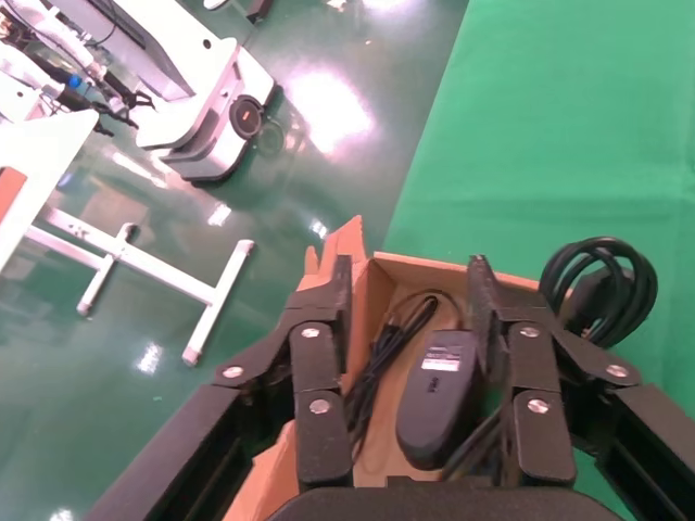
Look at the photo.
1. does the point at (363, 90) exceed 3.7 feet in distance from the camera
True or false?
true
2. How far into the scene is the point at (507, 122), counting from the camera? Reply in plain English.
The camera is separated from the point at (507, 122) by 1.5 feet.
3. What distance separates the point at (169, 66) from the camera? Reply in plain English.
The distance between the lens and the point at (169, 66) is 6.6 feet.
